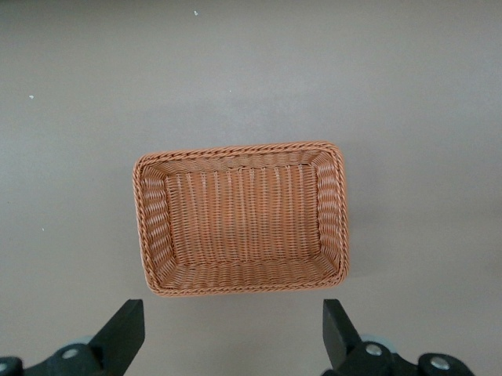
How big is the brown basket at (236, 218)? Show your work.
Actual size ≈ 33.9 cm
Opposite edges: (138, 225), (346, 213)
Size in the image = √((346 - 138)² + (225 - 213)²) = 208 px
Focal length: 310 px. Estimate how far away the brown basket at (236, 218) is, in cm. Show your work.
Depth = focal length · actual size / size in the image = 310 · 33.9 / 208 = 50.5 cm
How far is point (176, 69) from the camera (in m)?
0.53
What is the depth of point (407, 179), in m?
0.55
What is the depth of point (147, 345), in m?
0.59
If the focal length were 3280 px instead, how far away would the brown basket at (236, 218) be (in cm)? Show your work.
Depth = focal length · actual size / size in the image = 3280 · 33.9 / 208 = 534.6 cm
